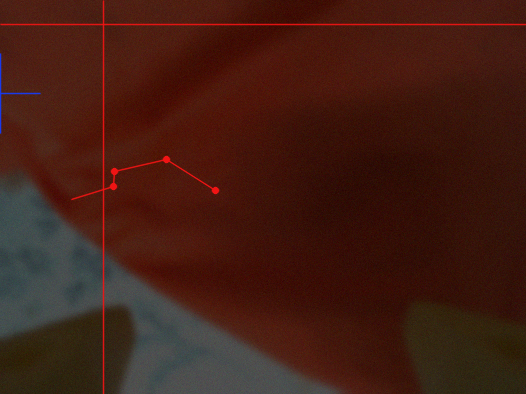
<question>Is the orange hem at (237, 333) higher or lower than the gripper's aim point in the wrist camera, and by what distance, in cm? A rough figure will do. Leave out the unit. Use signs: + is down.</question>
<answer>+6</answer>
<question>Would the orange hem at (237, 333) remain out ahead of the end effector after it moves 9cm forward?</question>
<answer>No</answer>
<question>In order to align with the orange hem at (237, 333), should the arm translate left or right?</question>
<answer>left</answer>
